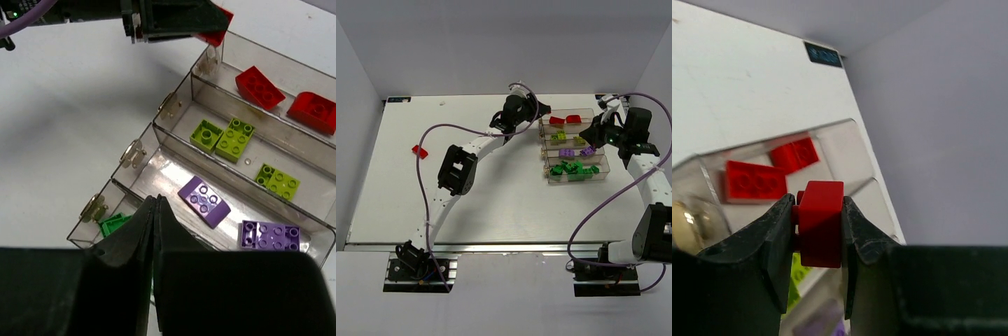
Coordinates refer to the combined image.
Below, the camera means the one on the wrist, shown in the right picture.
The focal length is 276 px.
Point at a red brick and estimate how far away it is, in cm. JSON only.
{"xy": [820, 222], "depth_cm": 11.9}
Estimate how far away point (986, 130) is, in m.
0.476
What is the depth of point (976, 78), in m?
0.467
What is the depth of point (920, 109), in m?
0.523
